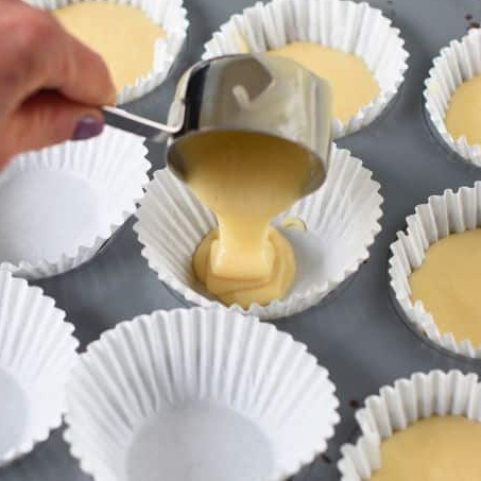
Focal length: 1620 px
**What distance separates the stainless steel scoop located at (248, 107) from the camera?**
42.7 centimeters

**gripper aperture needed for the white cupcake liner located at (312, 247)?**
7.3 centimeters

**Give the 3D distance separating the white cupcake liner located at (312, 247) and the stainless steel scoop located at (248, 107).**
8.8 centimeters

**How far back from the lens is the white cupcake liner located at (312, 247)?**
50.3 centimeters

